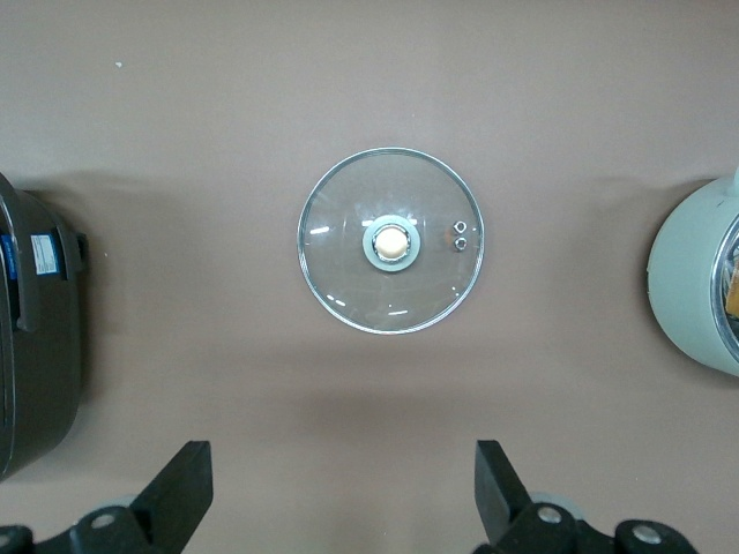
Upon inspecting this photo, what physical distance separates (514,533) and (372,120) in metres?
0.536

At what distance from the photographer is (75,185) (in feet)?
1.927

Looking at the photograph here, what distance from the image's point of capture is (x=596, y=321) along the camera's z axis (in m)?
0.582

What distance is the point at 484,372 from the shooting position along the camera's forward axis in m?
0.593

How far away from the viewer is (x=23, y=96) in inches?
22.76

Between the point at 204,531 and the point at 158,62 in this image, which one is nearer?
the point at 158,62

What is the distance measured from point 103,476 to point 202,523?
0.155 meters

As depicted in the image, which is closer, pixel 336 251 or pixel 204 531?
pixel 336 251

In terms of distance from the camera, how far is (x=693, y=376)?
58.4 cm

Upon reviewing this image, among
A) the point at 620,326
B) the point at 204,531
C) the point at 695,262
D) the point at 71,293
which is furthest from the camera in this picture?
the point at 204,531

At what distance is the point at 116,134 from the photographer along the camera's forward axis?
1.900ft

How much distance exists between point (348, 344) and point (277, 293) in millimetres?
115

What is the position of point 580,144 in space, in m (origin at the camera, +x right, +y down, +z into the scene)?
(0.261, -0.173, 0.561)

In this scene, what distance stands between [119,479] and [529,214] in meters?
0.669

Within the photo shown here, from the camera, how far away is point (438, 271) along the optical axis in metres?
0.582

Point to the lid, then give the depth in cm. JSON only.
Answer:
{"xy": [389, 256], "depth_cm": 53.8}

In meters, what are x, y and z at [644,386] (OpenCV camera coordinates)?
(0.360, 0.138, 0.587)

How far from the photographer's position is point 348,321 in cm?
59.2
